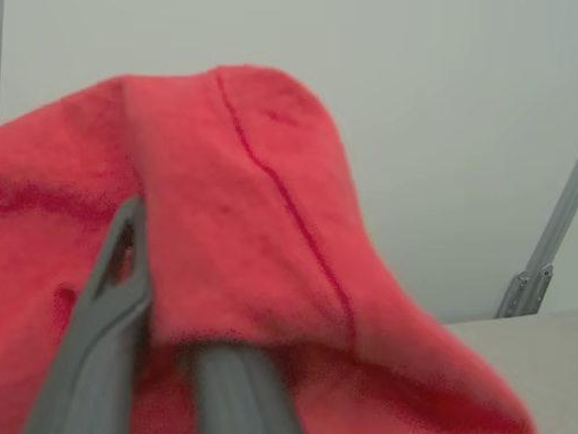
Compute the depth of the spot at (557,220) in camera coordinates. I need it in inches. 49.7 in or so.
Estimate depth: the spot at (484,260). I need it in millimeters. It's 1313 mm away.
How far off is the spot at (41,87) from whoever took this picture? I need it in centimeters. 55.7 cm from the camera.
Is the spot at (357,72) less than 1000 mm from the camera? Yes.
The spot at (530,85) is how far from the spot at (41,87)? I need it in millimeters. That's roughly 849 mm.
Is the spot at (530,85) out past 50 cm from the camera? Yes.
